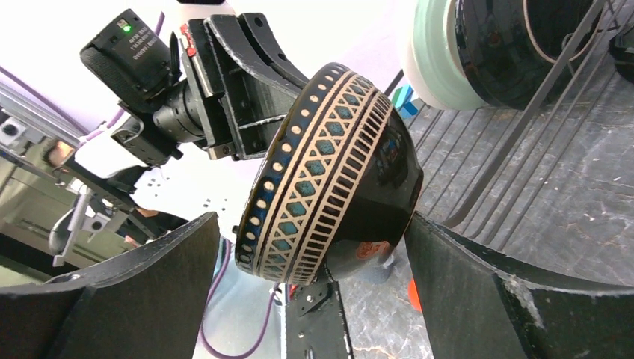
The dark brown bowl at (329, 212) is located 3.7 centimeters from the end effector's fingertips.
